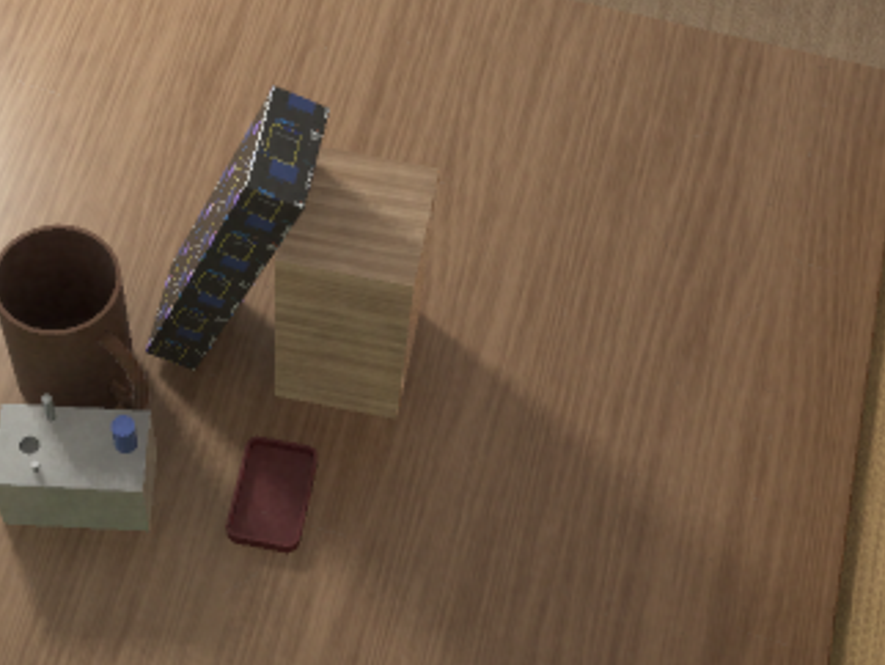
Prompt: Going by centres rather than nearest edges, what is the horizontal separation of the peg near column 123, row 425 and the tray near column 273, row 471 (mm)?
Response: 92

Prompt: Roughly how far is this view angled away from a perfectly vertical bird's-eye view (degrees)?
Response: 31

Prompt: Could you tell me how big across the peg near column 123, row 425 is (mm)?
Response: 15

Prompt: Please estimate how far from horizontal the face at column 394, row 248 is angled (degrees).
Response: 0

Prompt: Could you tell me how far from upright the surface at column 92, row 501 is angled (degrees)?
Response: 1

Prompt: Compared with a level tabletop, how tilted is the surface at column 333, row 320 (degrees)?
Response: 90

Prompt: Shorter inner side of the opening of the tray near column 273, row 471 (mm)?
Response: 44

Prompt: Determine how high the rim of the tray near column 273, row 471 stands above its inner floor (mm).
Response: 8

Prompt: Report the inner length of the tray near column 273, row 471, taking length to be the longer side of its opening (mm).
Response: 70

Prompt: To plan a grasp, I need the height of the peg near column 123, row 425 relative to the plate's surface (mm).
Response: 24

